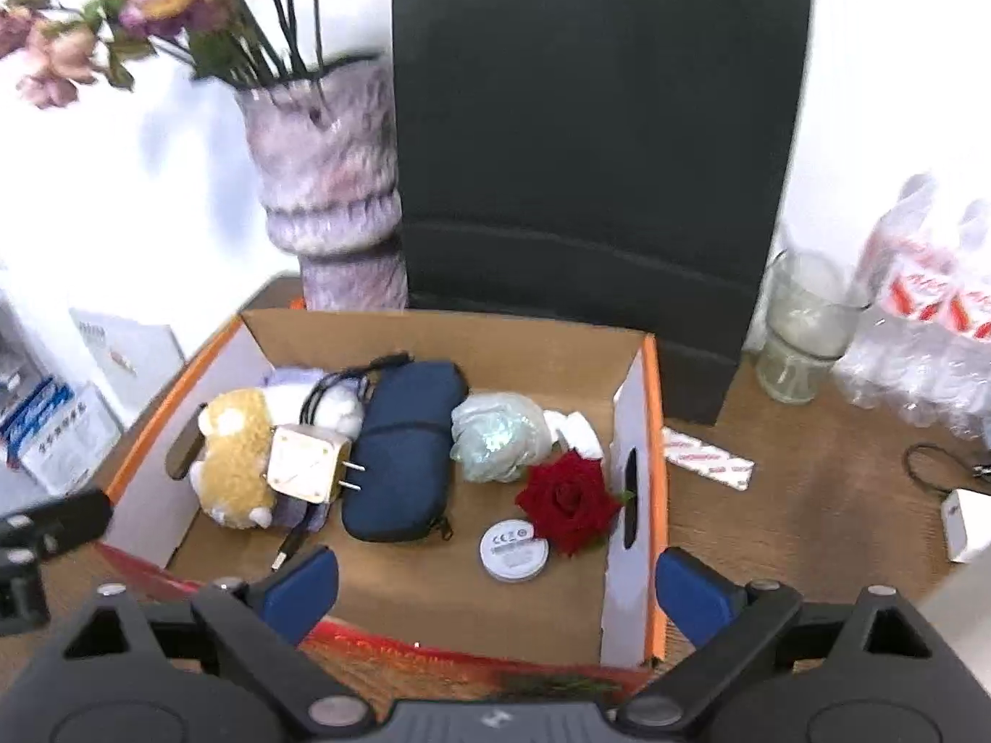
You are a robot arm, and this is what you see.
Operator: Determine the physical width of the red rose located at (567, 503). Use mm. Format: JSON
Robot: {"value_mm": 49}
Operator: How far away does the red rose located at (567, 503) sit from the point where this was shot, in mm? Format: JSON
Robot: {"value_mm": 309}
